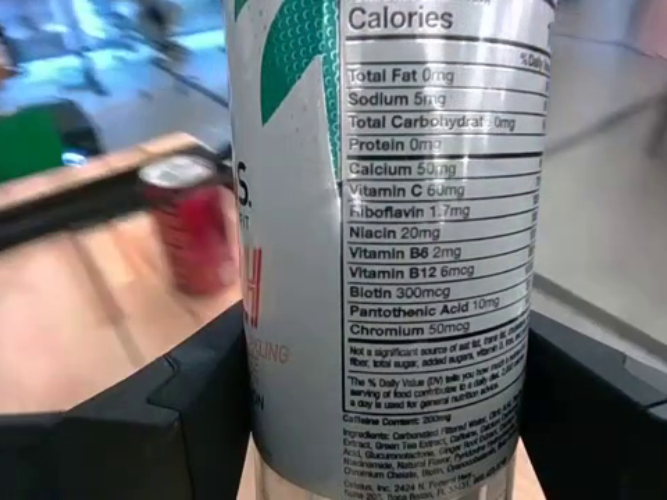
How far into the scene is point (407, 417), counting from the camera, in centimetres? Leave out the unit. 7.1
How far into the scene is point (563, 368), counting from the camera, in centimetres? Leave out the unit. 7.5
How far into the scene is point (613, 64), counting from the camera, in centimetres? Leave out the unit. 370.3
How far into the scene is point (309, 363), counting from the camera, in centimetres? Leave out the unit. 7.1
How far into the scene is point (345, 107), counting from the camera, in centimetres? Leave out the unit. 6.2
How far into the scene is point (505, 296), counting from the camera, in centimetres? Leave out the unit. 7.1
